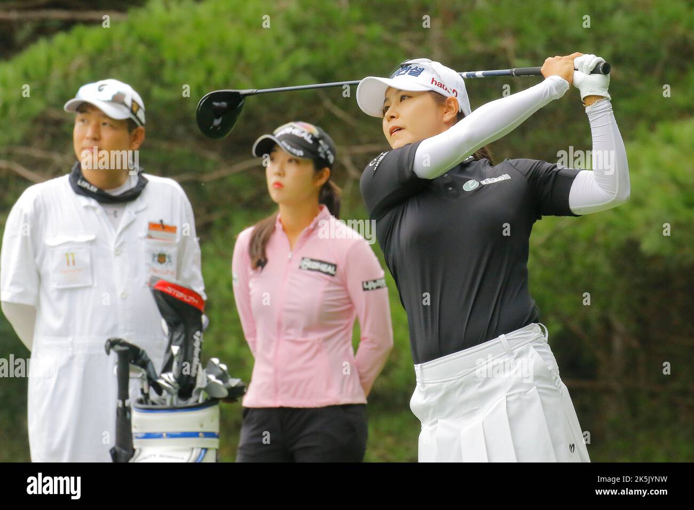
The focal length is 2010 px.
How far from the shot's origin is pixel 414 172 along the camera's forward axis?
570 centimetres

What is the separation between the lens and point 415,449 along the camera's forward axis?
13.7m

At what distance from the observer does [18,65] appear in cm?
1511

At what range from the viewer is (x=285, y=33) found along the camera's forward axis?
15.0 meters

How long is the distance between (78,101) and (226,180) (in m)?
7.37

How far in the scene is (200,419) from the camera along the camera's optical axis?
23.1ft

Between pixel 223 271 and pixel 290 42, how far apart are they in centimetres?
189

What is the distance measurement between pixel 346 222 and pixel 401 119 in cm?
789

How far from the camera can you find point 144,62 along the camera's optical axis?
48.5 feet

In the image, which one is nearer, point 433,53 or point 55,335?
point 55,335

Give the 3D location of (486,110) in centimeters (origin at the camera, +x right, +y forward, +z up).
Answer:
(39, 555, 40)

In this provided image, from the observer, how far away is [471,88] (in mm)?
14867

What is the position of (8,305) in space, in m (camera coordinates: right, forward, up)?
(-1.40, 8.29, -0.21)

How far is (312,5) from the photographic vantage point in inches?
598

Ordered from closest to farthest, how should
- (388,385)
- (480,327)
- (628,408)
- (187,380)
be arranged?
(480,327), (187,380), (388,385), (628,408)

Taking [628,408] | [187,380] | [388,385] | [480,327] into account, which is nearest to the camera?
[480,327]

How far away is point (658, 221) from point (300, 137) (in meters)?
3.92

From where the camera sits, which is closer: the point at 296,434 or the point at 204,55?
the point at 296,434

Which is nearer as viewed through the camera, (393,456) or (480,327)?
(480,327)

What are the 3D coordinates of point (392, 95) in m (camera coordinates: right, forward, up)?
(0.14, 6.24, 0.50)

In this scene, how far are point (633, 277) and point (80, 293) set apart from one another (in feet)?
21.9

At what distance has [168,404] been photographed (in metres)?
7.18

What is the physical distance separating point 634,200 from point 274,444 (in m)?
4.78
